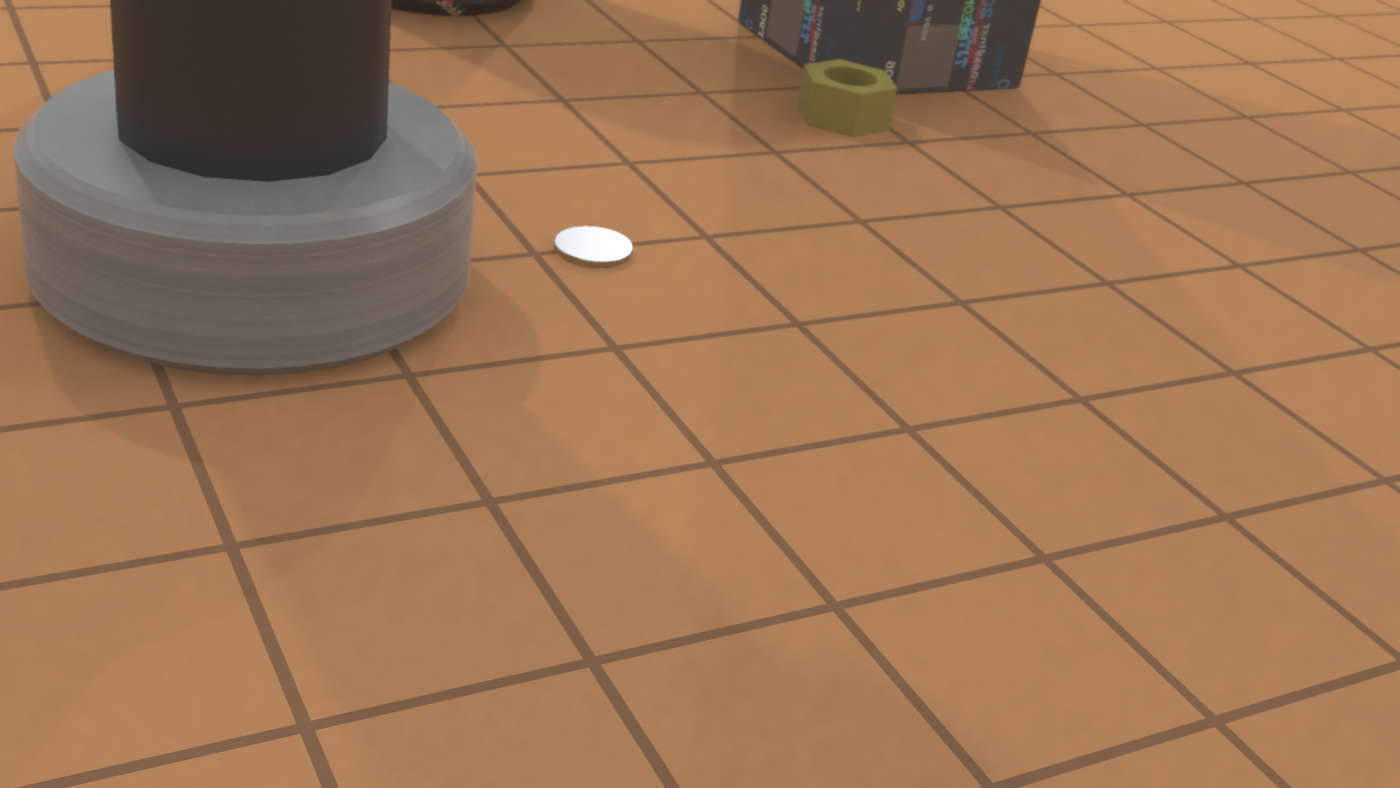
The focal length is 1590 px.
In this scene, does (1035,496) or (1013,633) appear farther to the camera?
(1035,496)

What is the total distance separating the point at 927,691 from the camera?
0.261m

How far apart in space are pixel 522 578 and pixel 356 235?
79 mm

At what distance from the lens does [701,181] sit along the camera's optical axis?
430mm

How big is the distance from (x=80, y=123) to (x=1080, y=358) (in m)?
0.224

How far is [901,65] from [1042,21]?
12.6 centimetres

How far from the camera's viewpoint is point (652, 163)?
43.7 centimetres

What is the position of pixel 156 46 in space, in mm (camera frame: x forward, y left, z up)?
(300, 102, 65)

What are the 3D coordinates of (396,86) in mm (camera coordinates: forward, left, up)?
(365, 69, 70)

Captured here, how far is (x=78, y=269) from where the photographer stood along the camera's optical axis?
30.7cm

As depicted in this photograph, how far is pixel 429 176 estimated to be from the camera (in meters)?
0.325

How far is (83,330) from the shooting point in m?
0.314

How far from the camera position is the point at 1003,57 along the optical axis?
52.3 cm

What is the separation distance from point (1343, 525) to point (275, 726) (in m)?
0.213

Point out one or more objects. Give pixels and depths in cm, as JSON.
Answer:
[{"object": "coin", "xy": [593, 247], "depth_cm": 38.2}]

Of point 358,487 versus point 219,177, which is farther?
point 219,177

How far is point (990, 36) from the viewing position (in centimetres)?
51.6
